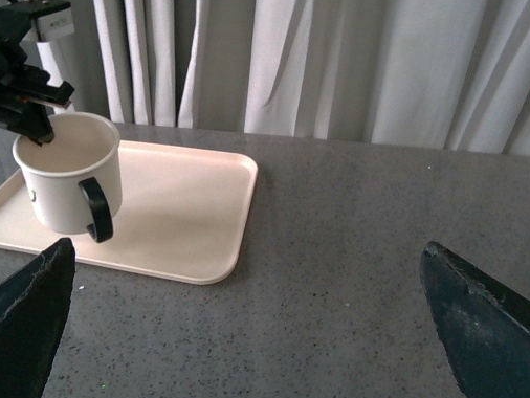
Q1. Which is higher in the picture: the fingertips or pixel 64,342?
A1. the fingertips

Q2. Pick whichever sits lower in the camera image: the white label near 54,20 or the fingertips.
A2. the fingertips

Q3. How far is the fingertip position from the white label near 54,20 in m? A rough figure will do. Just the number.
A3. 0.32

